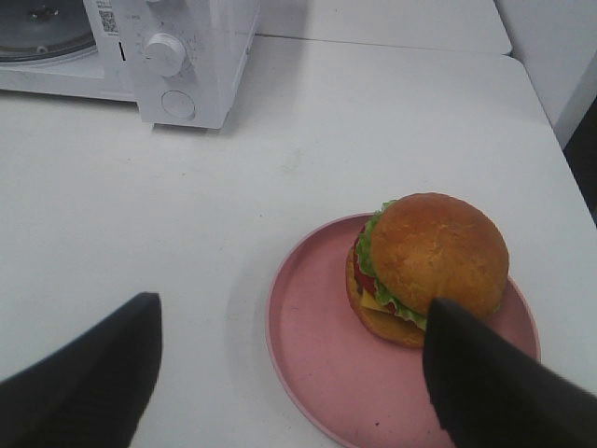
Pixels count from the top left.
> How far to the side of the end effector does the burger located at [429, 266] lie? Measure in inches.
Right 3 in.
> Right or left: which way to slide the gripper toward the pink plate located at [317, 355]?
Right.
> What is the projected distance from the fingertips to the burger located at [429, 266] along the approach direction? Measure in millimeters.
161 mm.
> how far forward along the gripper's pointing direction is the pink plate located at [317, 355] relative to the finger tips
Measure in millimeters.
182 mm.
